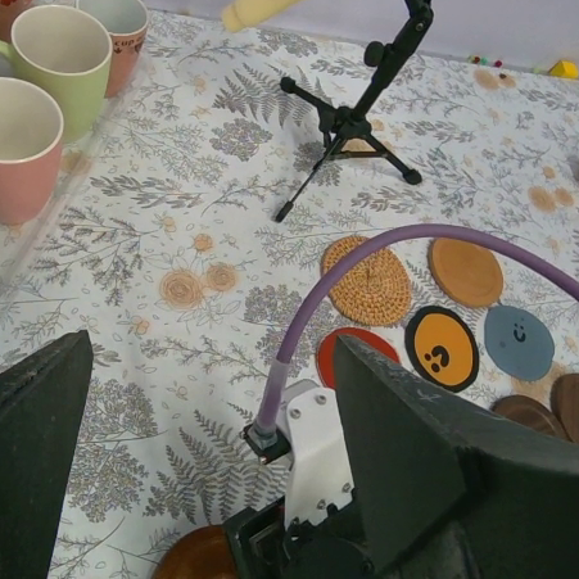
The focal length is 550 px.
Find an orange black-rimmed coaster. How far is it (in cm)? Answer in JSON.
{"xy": [440, 344], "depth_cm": 54.8}
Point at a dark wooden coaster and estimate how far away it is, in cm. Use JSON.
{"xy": [530, 411], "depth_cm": 53.9}
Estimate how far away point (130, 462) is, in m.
0.422
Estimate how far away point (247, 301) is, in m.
0.513
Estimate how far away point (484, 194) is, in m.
0.670
